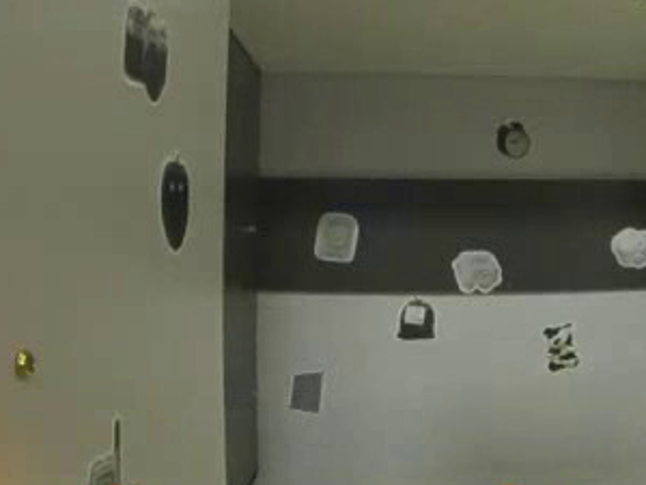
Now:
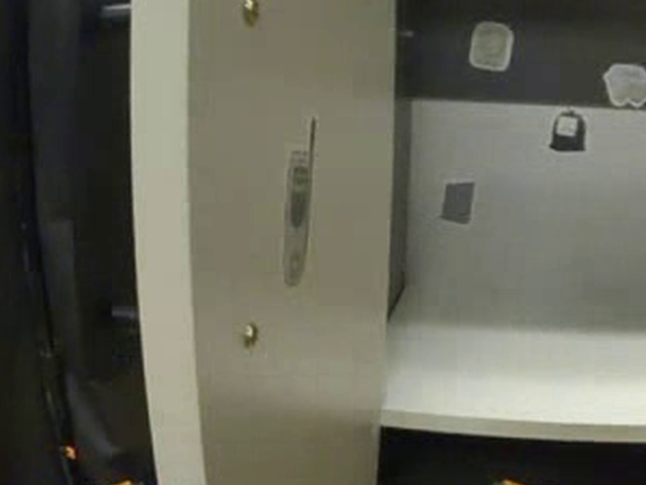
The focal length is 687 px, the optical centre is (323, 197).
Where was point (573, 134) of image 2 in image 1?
[422, 322]
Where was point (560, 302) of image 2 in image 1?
[414, 484]
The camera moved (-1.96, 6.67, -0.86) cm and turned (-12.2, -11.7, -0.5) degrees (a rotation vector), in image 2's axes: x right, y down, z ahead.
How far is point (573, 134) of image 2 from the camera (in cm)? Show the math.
Same point in image 1: (422, 322)
Lens distortion: too large to triangulate
Depth by eye ≈ 62.5 cm
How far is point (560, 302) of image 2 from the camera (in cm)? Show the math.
Same point in image 1: (414, 484)
Lens distortion: too large to triangulate
Depth by eye ≈ 65.5 cm
